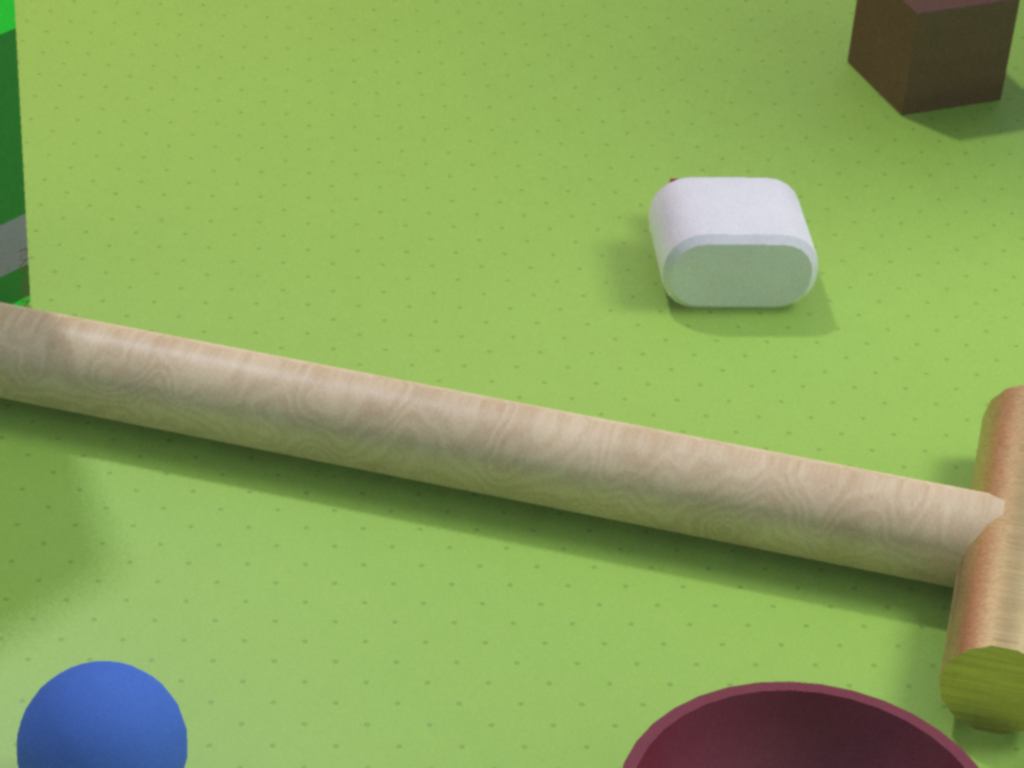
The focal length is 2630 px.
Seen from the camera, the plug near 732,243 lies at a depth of 75.0 cm.
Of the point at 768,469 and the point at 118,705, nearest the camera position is the point at 118,705.
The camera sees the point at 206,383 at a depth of 68.2 cm.
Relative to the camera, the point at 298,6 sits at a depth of 90.2 cm.
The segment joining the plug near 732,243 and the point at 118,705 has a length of 26.3 cm.
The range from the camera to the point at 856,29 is 88.3 cm.
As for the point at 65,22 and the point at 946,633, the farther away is the point at 65,22.
